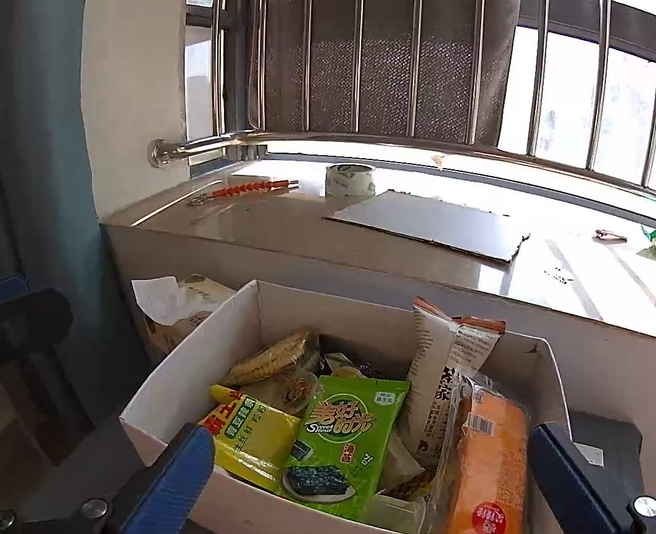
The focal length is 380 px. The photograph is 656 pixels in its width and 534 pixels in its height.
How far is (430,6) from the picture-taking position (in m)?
0.628

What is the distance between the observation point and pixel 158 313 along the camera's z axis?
15.48 inches

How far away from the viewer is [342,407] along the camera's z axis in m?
0.278

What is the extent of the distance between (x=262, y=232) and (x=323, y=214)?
4.28 inches

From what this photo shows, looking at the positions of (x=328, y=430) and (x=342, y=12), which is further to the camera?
(x=342, y=12)

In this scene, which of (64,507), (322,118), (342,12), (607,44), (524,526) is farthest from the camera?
(322,118)

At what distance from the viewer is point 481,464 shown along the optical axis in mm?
206

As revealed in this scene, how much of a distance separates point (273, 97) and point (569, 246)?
741 mm

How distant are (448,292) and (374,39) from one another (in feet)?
2.036

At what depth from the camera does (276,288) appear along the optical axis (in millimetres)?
371

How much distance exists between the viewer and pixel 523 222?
0.582 metres

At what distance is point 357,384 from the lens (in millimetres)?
292

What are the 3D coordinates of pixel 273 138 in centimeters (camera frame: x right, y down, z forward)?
(-14.0, -32.0, 90.5)

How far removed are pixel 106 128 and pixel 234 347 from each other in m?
0.558

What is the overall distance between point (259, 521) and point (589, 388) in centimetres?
36.5

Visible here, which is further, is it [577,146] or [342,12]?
[342,12]

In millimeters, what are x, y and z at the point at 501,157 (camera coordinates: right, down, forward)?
(339, -228, 685)

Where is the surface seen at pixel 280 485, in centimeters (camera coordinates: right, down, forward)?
(-3.7, 15.3, 23.7)

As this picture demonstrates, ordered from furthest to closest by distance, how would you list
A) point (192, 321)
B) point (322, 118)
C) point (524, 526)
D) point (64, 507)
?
point (322, 118), point (192, 321), point (64, 507), point (524, 526)

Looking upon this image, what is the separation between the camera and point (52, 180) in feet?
1.539

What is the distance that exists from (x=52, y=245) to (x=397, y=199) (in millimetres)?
591

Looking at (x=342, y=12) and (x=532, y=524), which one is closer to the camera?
(x=532, y=524)

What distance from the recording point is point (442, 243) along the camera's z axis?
0.468 m
